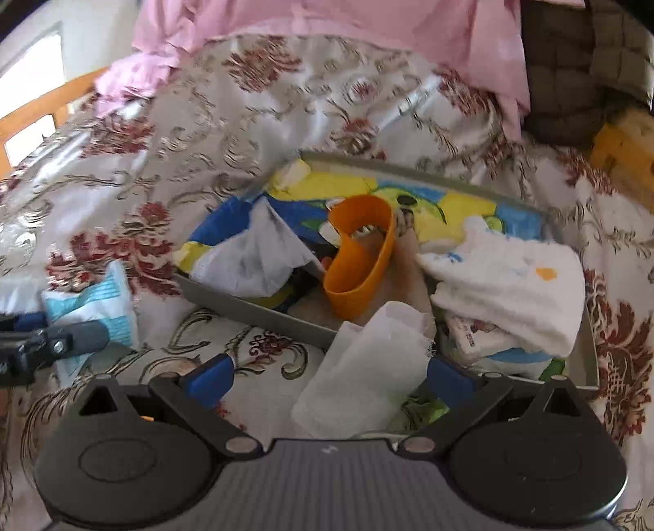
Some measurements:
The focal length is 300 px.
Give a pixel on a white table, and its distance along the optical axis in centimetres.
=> I'd need a view that shows the white table, and this one doesn't.
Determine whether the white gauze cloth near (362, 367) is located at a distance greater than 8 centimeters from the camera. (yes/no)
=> yes
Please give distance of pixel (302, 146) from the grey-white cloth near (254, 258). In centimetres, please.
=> about 24.8 centimeters
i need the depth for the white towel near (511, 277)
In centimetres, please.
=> about 16.8 centimeters
